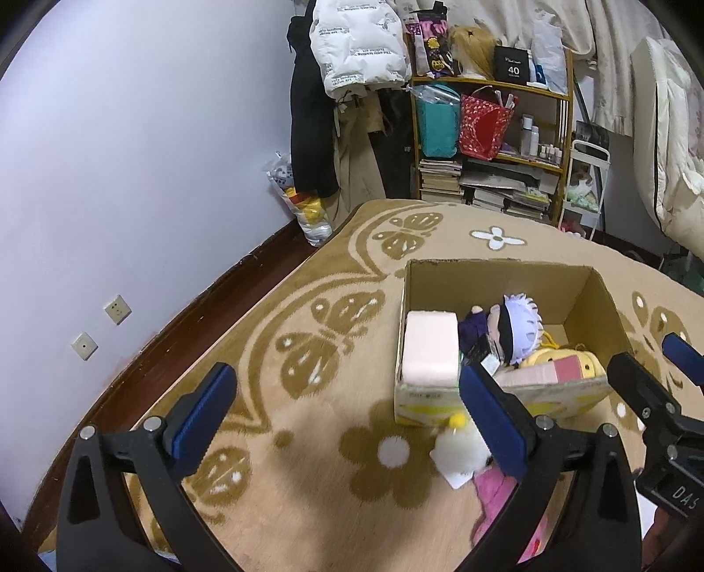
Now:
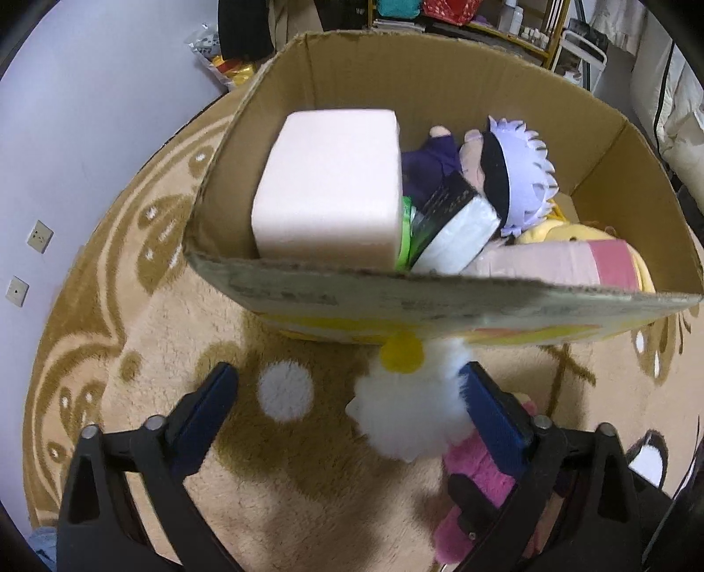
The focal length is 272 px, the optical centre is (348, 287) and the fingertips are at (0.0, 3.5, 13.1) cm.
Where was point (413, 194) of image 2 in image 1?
[462, 347]
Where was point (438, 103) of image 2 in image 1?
[476, 290]
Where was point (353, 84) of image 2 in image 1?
[433, 286]
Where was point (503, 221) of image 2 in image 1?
[510, 356]
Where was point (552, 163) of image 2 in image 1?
[540, 316]
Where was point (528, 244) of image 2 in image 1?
[523, 368]
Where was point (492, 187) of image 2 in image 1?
[503, 340]
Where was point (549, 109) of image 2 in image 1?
[540, 282]
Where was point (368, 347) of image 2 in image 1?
[437, 428]
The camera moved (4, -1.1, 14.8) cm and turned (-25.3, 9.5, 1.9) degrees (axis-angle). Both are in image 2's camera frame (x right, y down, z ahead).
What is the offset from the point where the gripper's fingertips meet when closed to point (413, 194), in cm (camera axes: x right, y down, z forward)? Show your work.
Same point in image 1: (462, 347)
Lens distortion: too large to triangulate
Estimated depth ≈ 16.7 cm
Right of the camera ≈ 4.3 cm
Down from the camera ≈ -6.1 cm
Offset = (right, down, depth) − fingertips = (4.3, -6.1, 16.7) − (0.0, 3.5, 13.1) = (4.3, -9.6, 3.6) cm
Between the fingers? no
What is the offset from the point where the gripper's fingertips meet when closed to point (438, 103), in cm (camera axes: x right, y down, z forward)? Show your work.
Same point in image 1: (476, 290)
Lens distortion: too large to triangulate
Estimated depth ≈ 13.7 cm
Right of the camera ≈ 5.7 cm
Down from the camera ≈ -11.7 cm
Offset = (right, down, depth) − fingertips = (5.7, -11.7, 13.7) − (0.0, 3.5, 13.1) = (5.7, -15.2, 0.6) cm
Between the fingers? no
